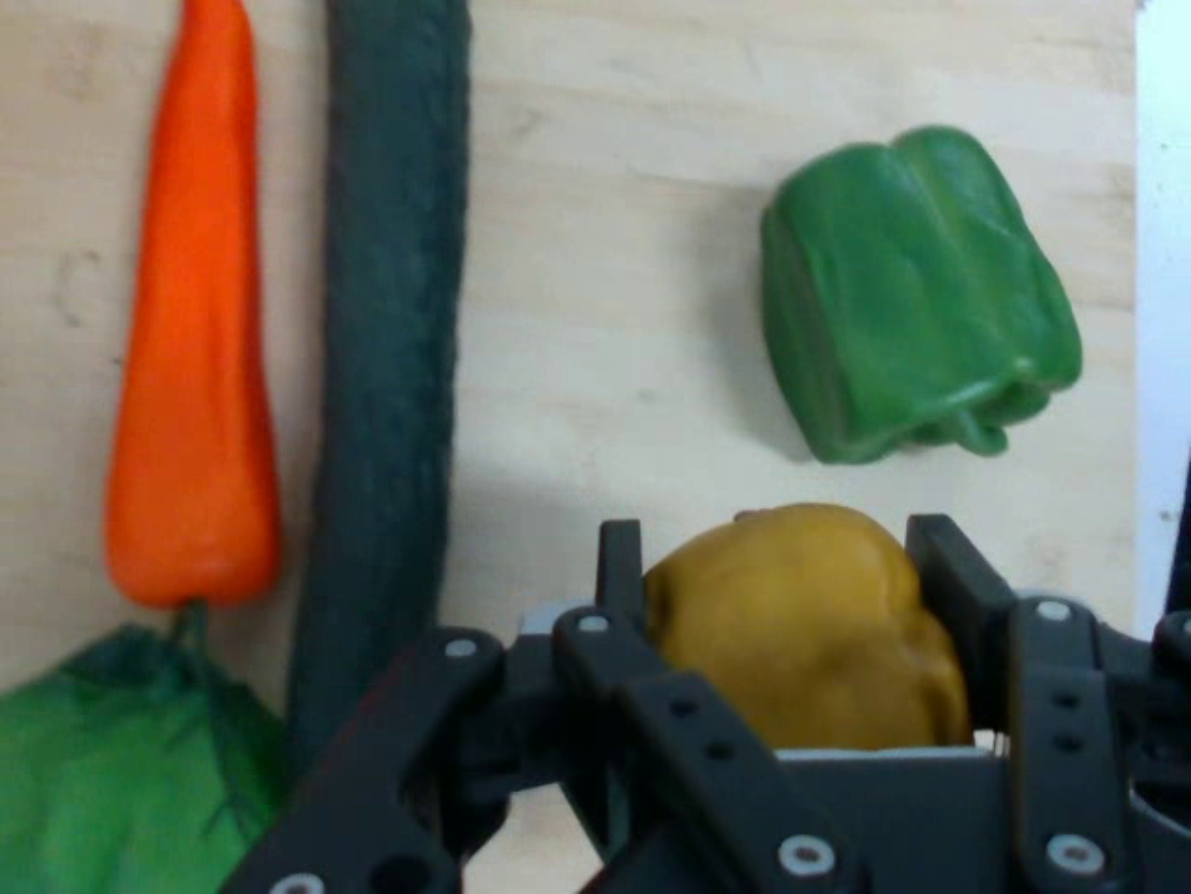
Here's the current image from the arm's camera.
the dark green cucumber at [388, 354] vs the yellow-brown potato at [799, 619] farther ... the dark green cucumber
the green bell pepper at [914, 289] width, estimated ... 7.6 cm
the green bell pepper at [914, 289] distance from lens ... 27.7 cm
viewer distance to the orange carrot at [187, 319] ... 28.1 cm
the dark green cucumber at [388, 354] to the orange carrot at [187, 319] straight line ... 5.1 cm
